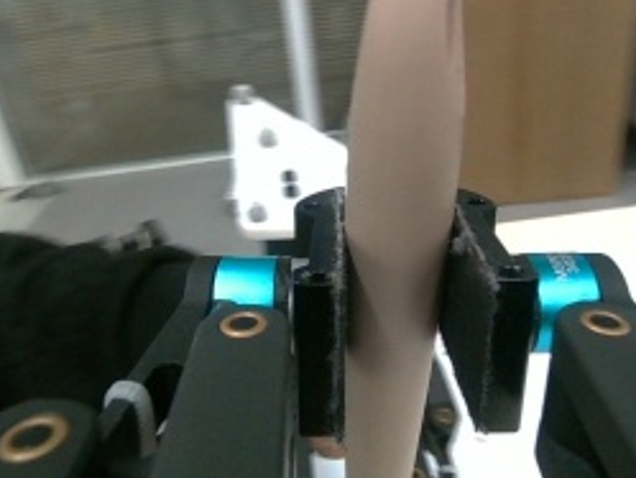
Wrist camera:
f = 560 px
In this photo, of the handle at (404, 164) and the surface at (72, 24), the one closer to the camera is the handle at (404, 164).
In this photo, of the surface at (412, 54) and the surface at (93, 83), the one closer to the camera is the surface at (412, 54).
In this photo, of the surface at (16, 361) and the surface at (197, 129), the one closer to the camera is the surface at (16, 361).
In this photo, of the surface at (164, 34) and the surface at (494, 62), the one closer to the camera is the surface at (494, 62).
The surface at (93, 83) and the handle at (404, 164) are 2.8m apart.
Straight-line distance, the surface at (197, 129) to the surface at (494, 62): 1.5m.
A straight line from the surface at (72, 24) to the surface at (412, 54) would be 2.8m long.
